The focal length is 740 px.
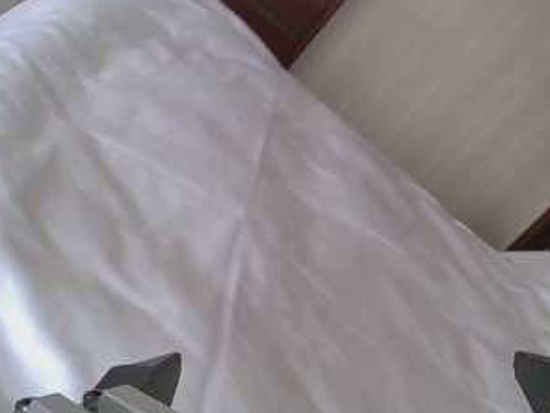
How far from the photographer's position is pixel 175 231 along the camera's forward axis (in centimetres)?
65.1

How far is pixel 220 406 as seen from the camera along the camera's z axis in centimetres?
48.6

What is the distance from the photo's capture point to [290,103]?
1.287m

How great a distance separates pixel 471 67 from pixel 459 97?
0.150m

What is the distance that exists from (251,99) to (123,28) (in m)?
0.216

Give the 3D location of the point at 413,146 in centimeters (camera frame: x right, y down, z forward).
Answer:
(67.9, -29.6, 355.9)

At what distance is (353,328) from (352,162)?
1.752 feet

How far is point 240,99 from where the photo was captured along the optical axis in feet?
3.482

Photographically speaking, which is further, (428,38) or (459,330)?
(428,38)

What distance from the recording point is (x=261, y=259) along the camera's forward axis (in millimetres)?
712

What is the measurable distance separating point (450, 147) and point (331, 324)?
2.971 metres

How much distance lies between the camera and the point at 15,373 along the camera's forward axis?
0.412 m

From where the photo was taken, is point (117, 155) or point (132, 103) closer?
point (117, 155)

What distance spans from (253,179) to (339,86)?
2678 mm

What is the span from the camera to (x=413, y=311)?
91.3cm

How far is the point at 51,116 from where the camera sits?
67.9cm

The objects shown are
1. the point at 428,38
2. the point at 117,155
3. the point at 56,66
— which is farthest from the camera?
the point at 428,38

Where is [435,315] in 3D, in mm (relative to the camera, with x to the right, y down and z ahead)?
(213, 143, 960)

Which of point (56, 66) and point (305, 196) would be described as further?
point (305, 196)

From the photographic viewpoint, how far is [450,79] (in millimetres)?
3425

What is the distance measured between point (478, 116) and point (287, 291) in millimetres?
2999

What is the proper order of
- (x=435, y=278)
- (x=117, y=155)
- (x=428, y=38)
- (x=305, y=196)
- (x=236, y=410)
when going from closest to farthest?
(x=236, y=410), (x=117, y=155), (x=305, y=196), (x=435, y=278), (x=428, y=38)

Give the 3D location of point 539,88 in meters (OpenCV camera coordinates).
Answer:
(1.265, -0.564, 3.434)
